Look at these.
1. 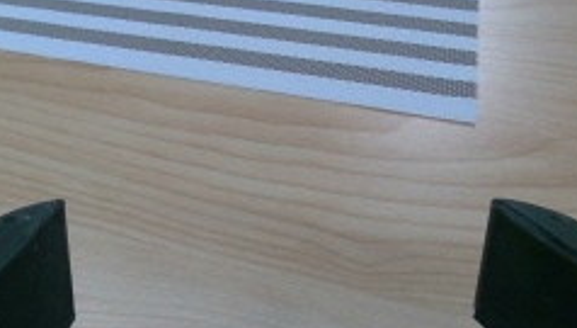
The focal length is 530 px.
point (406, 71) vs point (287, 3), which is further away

point (287, 3)

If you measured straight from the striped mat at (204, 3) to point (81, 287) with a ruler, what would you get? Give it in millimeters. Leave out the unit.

168

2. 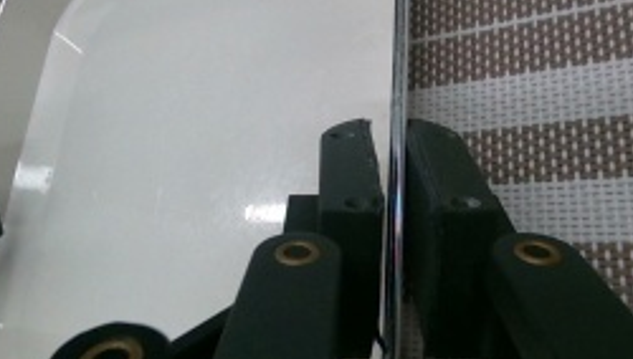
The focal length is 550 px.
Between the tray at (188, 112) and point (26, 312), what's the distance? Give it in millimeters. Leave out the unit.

78

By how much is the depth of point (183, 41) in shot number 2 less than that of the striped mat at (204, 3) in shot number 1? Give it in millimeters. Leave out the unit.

110

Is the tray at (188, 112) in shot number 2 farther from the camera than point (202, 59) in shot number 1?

No.

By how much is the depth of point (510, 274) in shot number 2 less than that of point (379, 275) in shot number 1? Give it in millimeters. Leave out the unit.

104

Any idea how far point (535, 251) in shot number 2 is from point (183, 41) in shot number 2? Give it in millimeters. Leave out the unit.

128

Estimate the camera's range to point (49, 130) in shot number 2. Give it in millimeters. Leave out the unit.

188

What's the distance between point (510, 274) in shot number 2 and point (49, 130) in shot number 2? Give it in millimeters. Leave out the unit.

170

